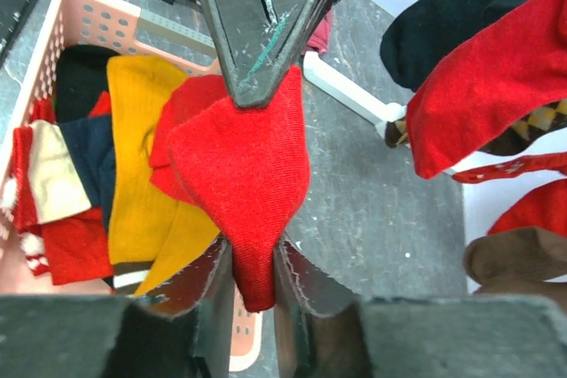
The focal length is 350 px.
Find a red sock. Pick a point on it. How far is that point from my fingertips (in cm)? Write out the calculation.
Where the fingertips would meet: pixel (253, 232), depth ~ 15.0 cm
Red sock: pixel (529, 64), depth ~ 20.8 cm
Ahead = object depth - fingertip depth = 20.8 - 15.0 = 5.8 cm
Right of the fingertips ~ 16.4 cm
Down from the fingertips ~ -9.3 cm
Distance = sqrt(ahead**2 + right**2 + down**2) = sqrt(5.8**2 + 16.4**2 + (-9.3)**2) = 19.7 cm
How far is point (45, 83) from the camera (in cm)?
28.7
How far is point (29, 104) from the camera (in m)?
0.255
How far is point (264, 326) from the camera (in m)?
0.392
